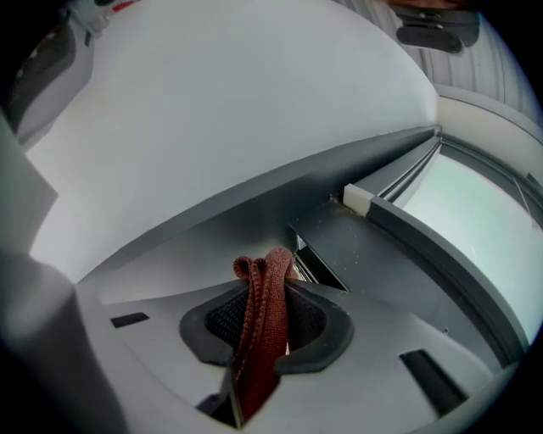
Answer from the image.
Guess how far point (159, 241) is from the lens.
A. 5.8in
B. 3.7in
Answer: B
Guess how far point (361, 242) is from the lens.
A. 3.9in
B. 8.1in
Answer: A
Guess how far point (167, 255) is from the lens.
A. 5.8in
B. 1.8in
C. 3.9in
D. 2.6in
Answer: C
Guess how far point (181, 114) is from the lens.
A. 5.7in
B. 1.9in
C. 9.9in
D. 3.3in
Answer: D
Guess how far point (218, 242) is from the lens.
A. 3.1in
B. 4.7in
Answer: B
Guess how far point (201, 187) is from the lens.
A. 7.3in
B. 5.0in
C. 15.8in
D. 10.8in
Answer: B
